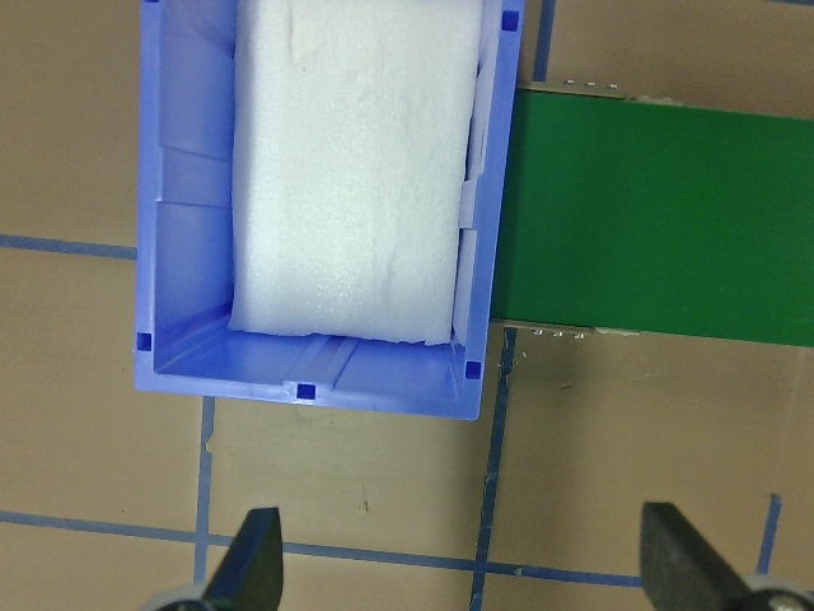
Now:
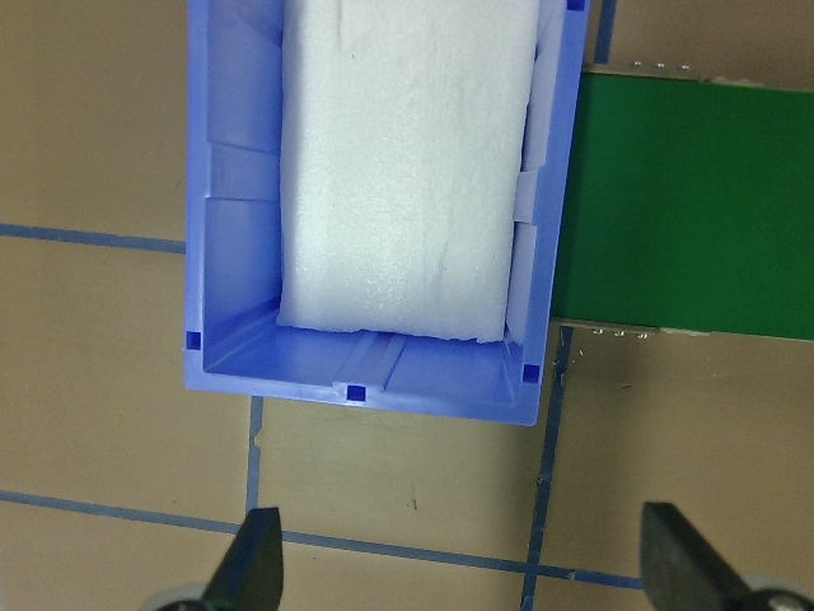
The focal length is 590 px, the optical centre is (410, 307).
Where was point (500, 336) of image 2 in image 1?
[447, 339]
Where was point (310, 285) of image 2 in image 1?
[262, 290]
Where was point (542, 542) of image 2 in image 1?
[490, 540]
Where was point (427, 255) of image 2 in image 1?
[377, 260]
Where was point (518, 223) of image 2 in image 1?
[462, 230]
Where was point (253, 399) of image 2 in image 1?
[205, 401]
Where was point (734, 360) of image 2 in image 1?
[665, 360]
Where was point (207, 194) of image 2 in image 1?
[159, 197]
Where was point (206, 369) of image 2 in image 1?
[157, 370]
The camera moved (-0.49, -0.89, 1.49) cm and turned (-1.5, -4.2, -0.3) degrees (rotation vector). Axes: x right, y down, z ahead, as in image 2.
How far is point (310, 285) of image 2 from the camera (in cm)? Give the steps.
In image 1: (262, 290)
Lens distortion: small
Without the rotation = (262, 290) rotated by (1.5, 4.2, 0.3) degrees = (307, 274)
Parallax in y = 274 − 285 = -11 px
Pixels from centre = 274 − 307 = -33 px
Depth = (focal length × move down − pixels from centre × move ahead) ÷ parallax = (590 × (-0.89) − (-33) × 1.49) ÷ (-11) = (-525.1 − (-49.17)) ÷ (-11) = -475.93 ÷ (-11) = 43.3 cm
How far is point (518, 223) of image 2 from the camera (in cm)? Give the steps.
In image 1: (462, 230)
Lens distortion: small
Without the rotation = (462, 230) rotated by (1.5, 4.2, 0.3) degrees = (507, 214)
Parallax in x = 507 − 518 = -11 px
Pixels from centre = 507 − 410 = 97 px
Depth = (focal length × move right − pixels from centre × move ahead) ÷ parallax = (590 × (-0.49) − 97 × 1.49) ÷ (-11) = (-289.1 − 144.53) ÷ (-11) = -433.63 ÷ (-11) = 39.4 cm
